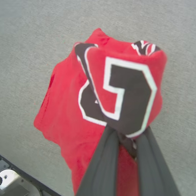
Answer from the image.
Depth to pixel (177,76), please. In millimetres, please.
206 millimetres
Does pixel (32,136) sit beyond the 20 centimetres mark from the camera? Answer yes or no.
yes
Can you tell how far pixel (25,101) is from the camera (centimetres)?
27.1 centimetres
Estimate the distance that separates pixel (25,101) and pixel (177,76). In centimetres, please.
27.5 centimetres
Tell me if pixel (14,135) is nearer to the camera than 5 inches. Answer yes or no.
no
